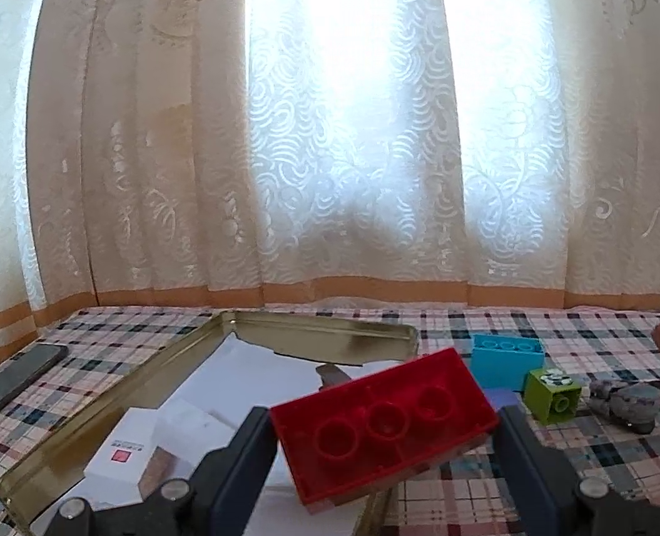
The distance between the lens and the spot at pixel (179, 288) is 55 centimetres.
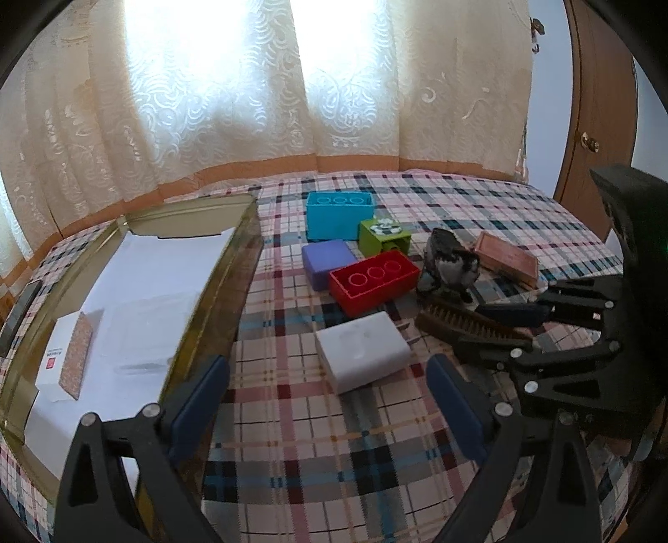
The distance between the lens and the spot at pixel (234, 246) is 17 centimetres.
